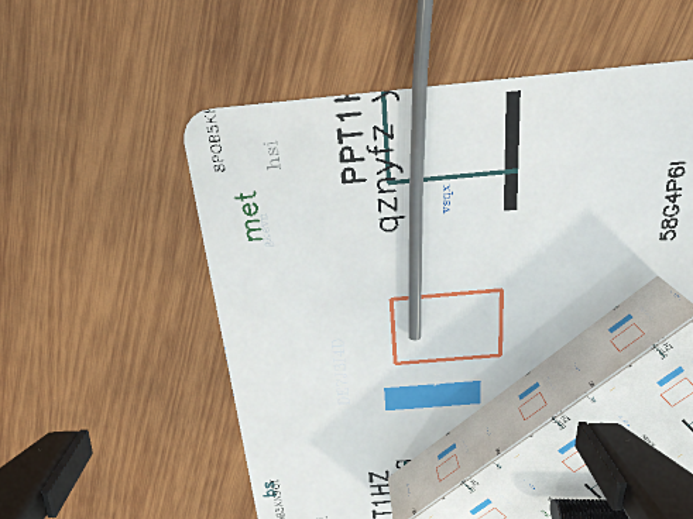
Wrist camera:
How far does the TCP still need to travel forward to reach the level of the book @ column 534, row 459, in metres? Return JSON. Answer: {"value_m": 0.111}
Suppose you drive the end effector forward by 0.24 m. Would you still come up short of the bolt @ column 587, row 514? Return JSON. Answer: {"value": false}
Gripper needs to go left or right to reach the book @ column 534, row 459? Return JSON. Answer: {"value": "right"}
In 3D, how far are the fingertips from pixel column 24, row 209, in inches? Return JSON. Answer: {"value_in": 7.8}
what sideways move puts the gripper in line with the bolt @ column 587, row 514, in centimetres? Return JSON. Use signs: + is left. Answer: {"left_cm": -11.7}
